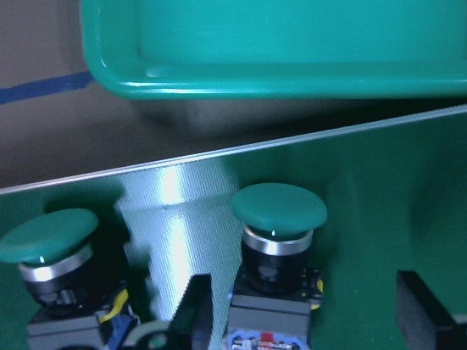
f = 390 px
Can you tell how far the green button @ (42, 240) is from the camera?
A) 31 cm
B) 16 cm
B

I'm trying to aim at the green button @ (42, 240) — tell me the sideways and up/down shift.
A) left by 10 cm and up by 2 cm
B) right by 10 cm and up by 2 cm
A

